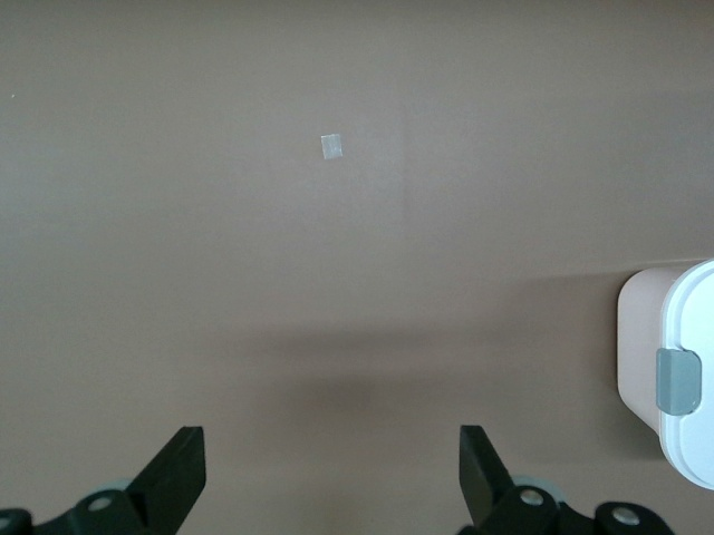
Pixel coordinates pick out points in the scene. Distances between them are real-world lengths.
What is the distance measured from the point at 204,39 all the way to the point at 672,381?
65.7 centimetres

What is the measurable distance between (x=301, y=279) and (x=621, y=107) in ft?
1.523

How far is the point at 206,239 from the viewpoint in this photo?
1.875 feet

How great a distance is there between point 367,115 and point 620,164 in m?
0.333

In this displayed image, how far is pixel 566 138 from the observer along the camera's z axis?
0.546 m

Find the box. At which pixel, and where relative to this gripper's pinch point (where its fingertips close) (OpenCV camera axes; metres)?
(642, 347), offset (0.337, 0.025, 0.333)

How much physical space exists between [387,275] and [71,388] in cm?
46.9

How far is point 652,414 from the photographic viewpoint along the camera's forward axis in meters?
0.473

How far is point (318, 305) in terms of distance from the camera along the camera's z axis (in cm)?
58.4

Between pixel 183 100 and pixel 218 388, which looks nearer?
pixel 183 100

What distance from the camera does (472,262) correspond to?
1.882 ft

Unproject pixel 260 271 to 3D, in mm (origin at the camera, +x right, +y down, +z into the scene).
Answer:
(-133, -1, 577)

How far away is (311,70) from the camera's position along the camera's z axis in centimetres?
54.1

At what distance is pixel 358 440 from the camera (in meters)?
0.610

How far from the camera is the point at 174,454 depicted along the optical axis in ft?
0.427

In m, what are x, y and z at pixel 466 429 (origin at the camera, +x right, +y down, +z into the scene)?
(0.035, 0.052, 0.143)

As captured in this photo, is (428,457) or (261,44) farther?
(428,457)
